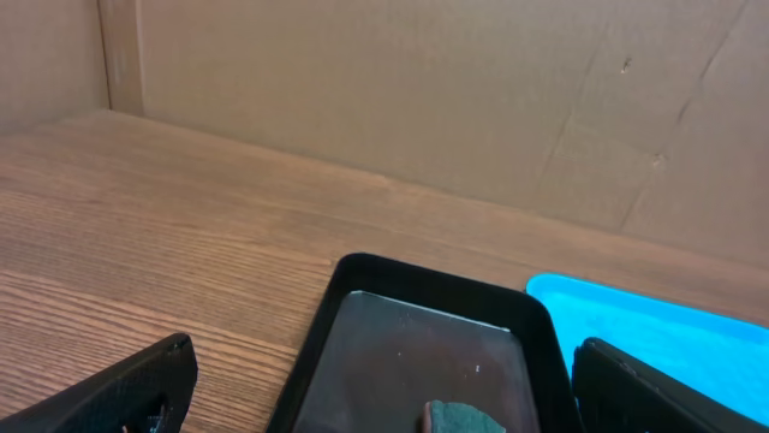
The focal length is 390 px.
[INFO] the black tray at (423, 336) approach depth from the fingertips (cm): 18.8
[INFO] gripper advance needed to reach the dark green sponge at (454, 413) (cm): 9.6
[INFO] the black tray at (423, 336) left/right from fingers (cm): 3.3 to the right
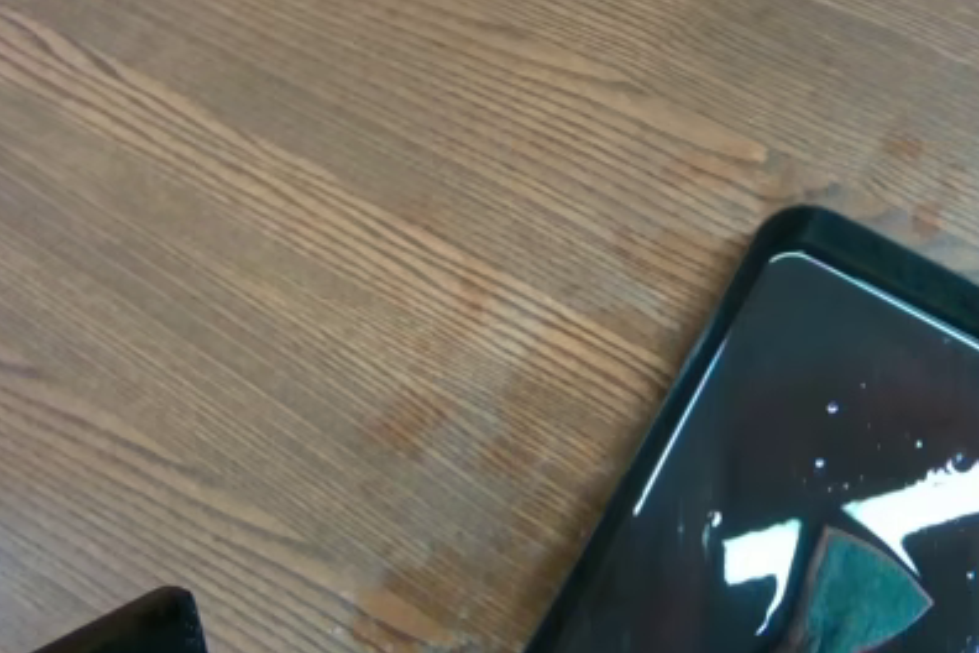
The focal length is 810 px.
[INFO] the dark green sponge at (864, 597) approach depth from the fingertips (cm): 20.6
[INFO] the dark green sponge at (864, 597) left/right from fingers (cm): 12.2 to the right
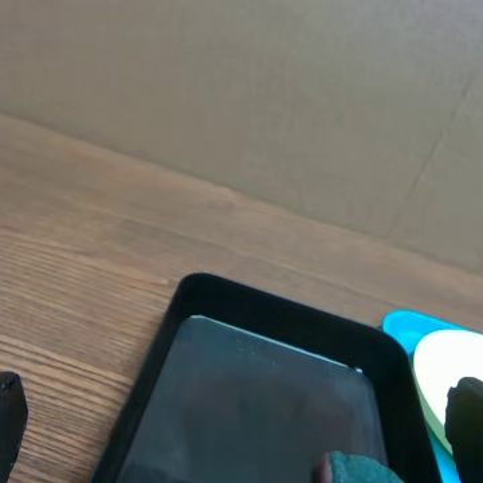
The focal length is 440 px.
[INFO] the black tray at (213, 297) approach depth from the fingertips (cm): 23.2
[INFO] the black tray at (213, 297) left/right from fingers (cm): 1.9 to the left
